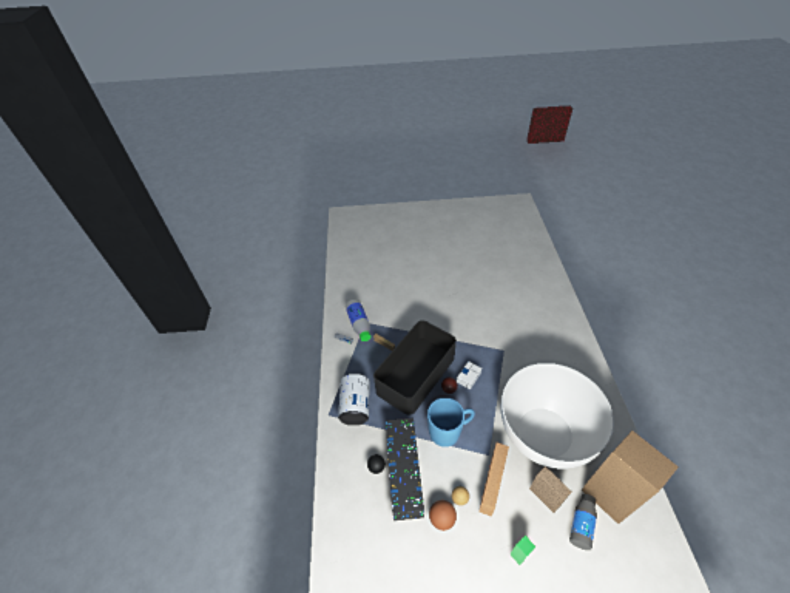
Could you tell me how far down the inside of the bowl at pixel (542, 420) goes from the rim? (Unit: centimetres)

about 11.9 centimetres

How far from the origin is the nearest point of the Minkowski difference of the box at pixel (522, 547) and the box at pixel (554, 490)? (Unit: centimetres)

about 10.6 centimetres

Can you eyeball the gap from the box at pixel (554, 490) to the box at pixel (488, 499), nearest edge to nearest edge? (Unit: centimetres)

about 6.5 centimetres

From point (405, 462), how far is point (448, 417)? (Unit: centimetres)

about 17.2 centimetres

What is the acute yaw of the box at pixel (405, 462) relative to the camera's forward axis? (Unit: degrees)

about 2°

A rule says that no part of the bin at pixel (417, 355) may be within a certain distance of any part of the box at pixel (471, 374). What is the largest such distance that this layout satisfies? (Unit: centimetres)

about 4.1 centimetres

